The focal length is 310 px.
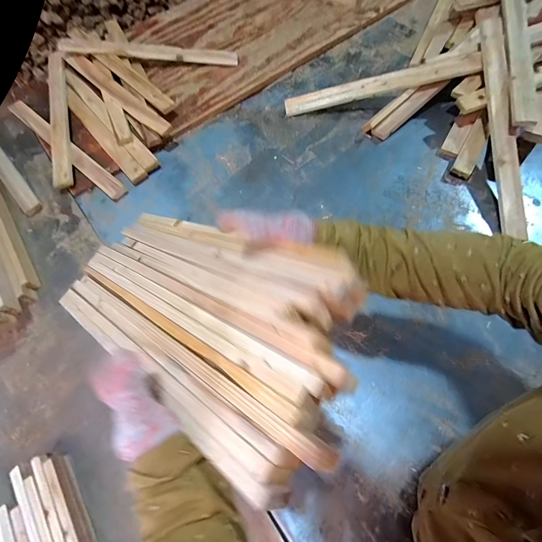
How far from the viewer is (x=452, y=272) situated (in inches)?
12.72

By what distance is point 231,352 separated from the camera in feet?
0.985

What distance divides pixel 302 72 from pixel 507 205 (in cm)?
63.1

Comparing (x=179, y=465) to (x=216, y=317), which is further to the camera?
(x=216, y=317)

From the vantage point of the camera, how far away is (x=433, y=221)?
2.152 feet

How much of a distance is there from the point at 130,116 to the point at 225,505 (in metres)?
0.849

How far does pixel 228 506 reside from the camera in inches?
10.16

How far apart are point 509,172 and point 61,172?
0.988 metres

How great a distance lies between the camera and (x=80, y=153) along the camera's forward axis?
0.750 m

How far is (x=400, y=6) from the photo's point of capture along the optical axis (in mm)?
978

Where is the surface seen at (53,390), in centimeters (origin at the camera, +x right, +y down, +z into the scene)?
(-39.7, 21.8, 56.9)

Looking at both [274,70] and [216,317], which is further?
[274,70]

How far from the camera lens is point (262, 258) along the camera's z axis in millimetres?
328

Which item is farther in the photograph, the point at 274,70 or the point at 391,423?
the point at 274,70

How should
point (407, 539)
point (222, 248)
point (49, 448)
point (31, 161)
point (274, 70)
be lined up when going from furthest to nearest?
point (274, 70)
point (31, 161)
point (49, 448)
point (407, 539)
point (222, 248)

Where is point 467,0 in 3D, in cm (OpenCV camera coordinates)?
(51.9, -71.5, 82.3)

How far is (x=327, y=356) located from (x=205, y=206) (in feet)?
1.755

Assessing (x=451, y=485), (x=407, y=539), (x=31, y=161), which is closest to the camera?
(x=451, y=485)

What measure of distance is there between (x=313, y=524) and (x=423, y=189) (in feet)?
2.152

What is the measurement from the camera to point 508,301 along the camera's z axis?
0.307 m

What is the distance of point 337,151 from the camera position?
0.755 meters

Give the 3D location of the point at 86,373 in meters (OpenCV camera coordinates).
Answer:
(-0.345, 0.192, 0.583)

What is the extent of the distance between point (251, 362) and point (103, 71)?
36.76 inches
